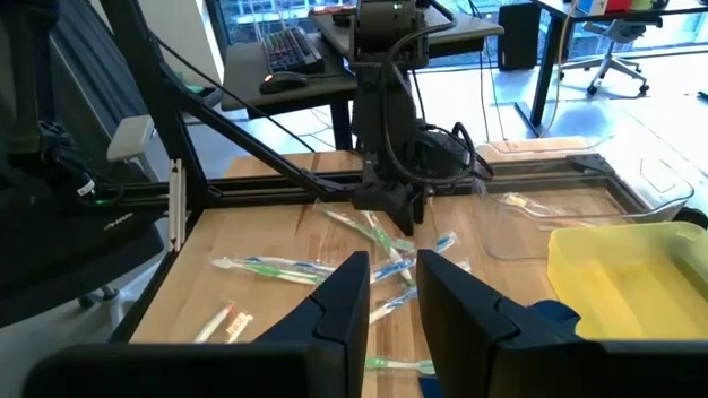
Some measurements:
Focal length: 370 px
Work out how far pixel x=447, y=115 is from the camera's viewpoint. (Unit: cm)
281.4 cm.
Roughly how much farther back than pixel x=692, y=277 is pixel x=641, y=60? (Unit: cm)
293.3 cm.
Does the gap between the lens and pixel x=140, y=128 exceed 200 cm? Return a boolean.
False
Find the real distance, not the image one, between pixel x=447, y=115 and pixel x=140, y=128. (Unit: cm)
221.8 cm.
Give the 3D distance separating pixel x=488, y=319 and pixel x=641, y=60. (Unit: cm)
449.6 cm.
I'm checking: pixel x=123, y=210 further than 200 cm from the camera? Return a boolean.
False
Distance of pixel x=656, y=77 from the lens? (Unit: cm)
313.1 cm.
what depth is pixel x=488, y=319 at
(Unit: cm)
6.3 cm.
